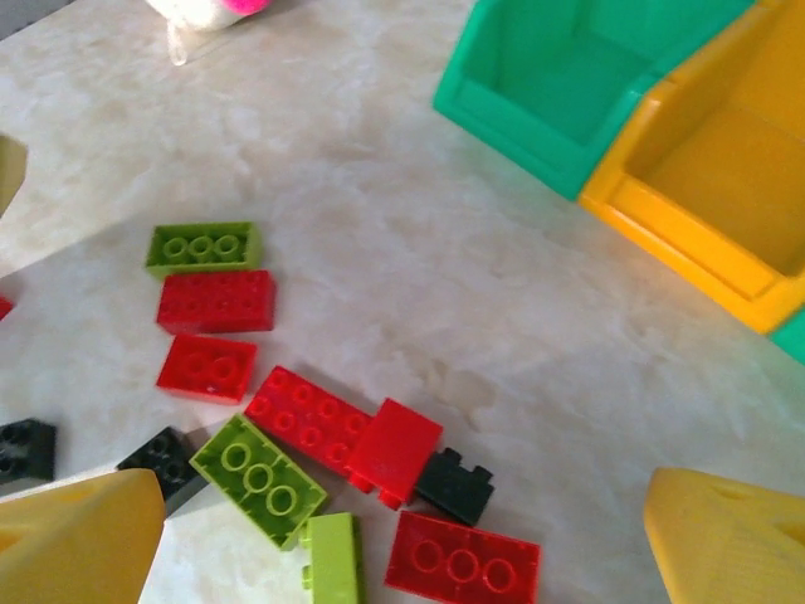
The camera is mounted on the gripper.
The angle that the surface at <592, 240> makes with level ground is 0 degrees.
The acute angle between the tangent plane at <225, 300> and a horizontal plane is 1 degree.
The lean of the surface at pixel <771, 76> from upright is 7 degrees.
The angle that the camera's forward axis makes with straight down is 28 degrees.
